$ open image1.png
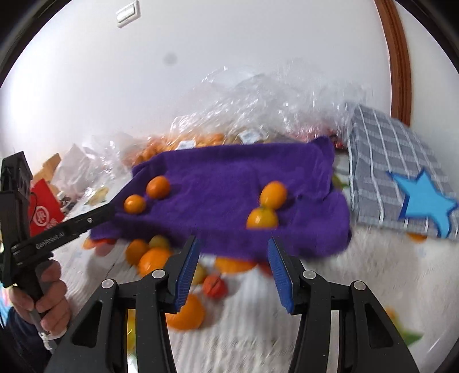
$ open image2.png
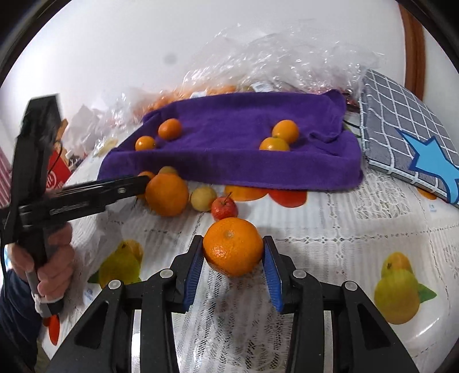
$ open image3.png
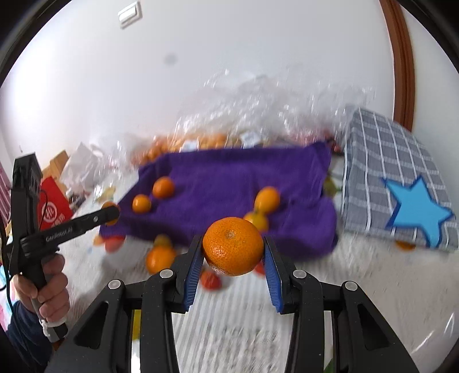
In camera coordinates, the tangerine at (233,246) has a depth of 9.9 centimeters.
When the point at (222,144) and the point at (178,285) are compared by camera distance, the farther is the point at (222,144).
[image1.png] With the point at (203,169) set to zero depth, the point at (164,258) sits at -19.3 centimeters.
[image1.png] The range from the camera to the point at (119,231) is 21.8 centimeters.
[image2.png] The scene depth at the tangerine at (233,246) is 9.9 centimeters.
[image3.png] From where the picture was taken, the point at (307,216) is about 21.2 centimeters away.
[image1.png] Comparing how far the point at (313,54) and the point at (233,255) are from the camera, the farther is the point at (313,54).
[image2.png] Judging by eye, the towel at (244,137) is 23.9 centimeters from the camera.
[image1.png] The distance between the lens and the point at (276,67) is 36.8 centimeters.
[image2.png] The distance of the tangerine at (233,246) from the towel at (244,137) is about 17.9 centimeters.
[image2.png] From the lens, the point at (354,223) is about 12.8 centimeters away.
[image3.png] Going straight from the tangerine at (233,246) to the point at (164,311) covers 5.5 centimeters.
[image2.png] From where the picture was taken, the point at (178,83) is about 44.8 centimeters away.
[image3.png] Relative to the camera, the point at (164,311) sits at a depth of 5.3 centimeters.
